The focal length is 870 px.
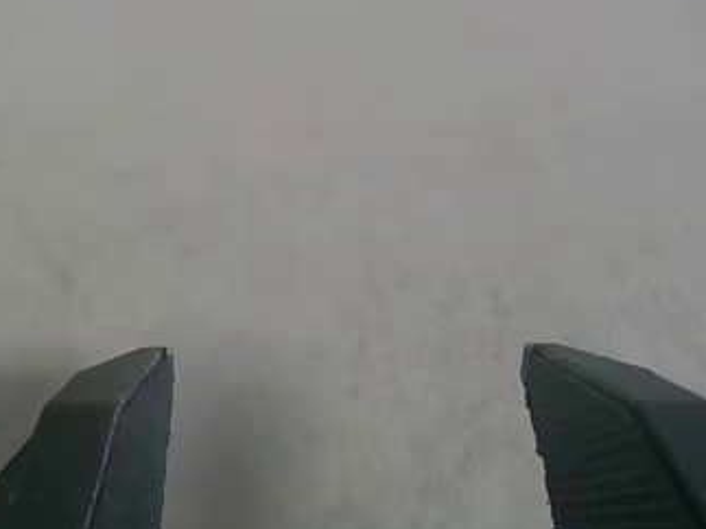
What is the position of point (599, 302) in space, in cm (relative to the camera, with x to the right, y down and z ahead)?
(5.8, 0.9, 21.1)

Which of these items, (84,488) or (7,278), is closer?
(84,488)

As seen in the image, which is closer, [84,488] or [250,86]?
[84,488]

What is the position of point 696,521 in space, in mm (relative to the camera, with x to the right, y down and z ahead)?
(26, 20, 69)

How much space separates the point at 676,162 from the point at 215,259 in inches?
7.90

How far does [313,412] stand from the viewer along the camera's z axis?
0.135 meters

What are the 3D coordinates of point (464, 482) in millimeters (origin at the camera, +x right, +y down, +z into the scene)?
(18, 37, 147)

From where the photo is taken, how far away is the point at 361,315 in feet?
0.511

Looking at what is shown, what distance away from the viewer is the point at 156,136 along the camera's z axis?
5.92 inches

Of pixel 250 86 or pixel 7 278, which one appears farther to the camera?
pixel 250 86

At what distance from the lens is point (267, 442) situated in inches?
4.96

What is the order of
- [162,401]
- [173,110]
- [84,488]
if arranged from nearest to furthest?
[84,488]
[162,401]
[173,110]

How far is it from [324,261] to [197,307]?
0.106ft

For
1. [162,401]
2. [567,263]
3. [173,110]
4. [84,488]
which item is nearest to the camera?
[84,488]

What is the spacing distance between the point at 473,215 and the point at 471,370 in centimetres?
4.7

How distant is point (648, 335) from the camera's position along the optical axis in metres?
0.216

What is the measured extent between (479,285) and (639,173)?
10.9cm

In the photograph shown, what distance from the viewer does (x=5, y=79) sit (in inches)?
5.41

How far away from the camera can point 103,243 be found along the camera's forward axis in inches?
5.10

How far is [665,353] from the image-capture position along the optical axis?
0.709 ft

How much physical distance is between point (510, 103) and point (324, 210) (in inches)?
3.94

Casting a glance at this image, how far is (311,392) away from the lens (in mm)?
138
